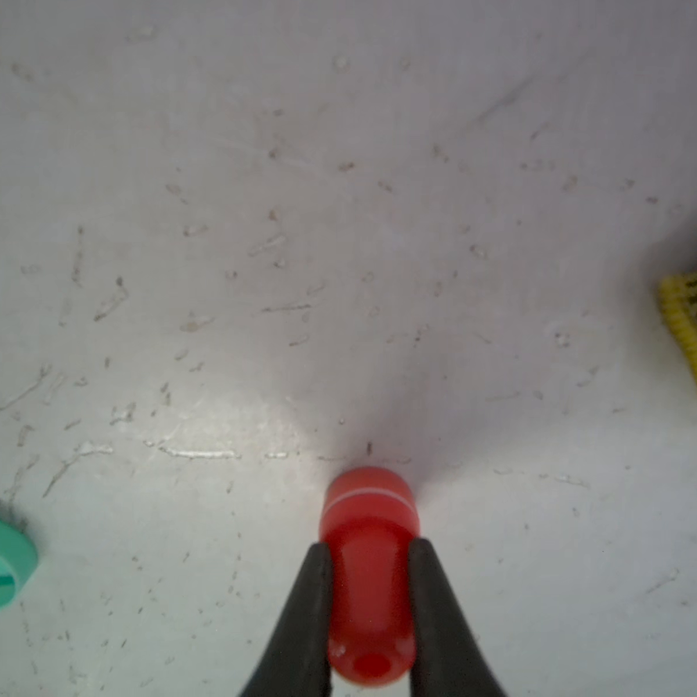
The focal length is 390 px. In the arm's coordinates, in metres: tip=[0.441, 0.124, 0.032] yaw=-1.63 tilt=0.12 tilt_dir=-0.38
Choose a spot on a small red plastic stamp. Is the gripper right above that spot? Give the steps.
Small red plastic stamp: at (368, 579)
Spot straight below the gripper: (369, 562)
Offset right in the picture ≈ 0.000 m
Offset up in the picture ≈ 0.007 m (measured parallel to the ground, though from here the point appears below the landing spot)
Picture right, in the arm's axes = (cos(yaw), sin(yaw)) = (cos(-1.63), sin(-1.63)) = (-0.059, -0.998)
Picture up, in the arm's axes = (-sin(yaw), cos(yaw)) = (0.998, -0.059)
Move = offset right × picture right + offset up × picture up = 0.000 × (-0.059, -0.998) + 0.007 × (0.998, -0.059) = (0.007, 0.000) m
New position = tip + move = (0.441, 0.124) + (0.007, 0.000) = (0.448, 0.124) m
Distance to move = √(0.007² + 0.000²) = 0.007 m
Lined up (within 0.02 m)? 0.007 < 0.02, so yes
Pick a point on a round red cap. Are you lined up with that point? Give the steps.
Round red cap: at (368, 482)
Spot straight below the gripper: (369, 562)
Offset right in the picture ≈ 0.000 m
Offset up in the picture ≈ 0.013 m
Picture right, in the arm's axes = (cos(yaw), sin(yaw)) = (cos(-1.63), sin(-1.63)) = (-0.059, -0.998)
Picture up, in the arm's axes = (-sin(yaw), cos(yaw)) = (0.998, -0.059)
Move = offset right × picture right + offset up × picture up = 0.000 × (-0.059, -0.998) + 0.013 × (0.998, -0.059) = (0.013, -0.001) m
New position = tip + move = (0.441, 0.124) + (0.013, -0.001) = (0.454, 0.123) m
Distance to move = √(0.013² + (-0.001)²) = 0.013 m
Lined up (within 0.02 m)? 0.013 < 0.02, so yes
